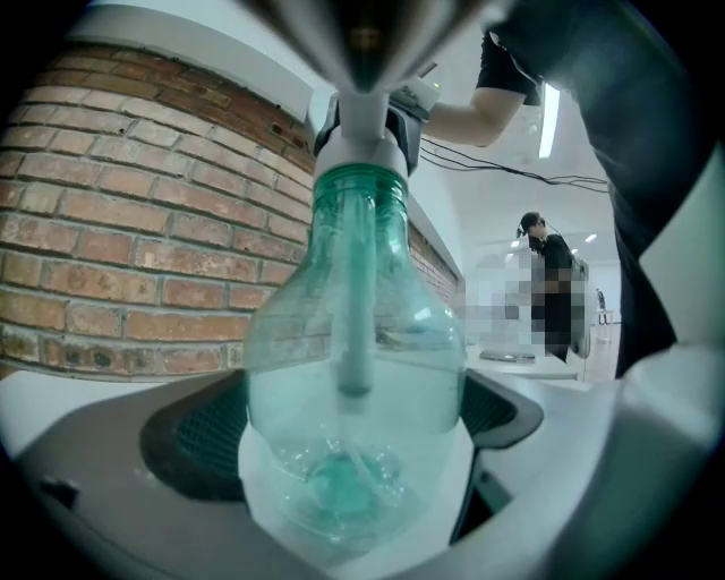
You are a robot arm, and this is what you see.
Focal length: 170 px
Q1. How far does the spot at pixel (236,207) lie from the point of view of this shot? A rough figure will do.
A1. 287 mm

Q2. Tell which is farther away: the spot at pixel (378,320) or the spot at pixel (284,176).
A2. the spot at pixel (284,176)

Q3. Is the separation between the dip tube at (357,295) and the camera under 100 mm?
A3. yes

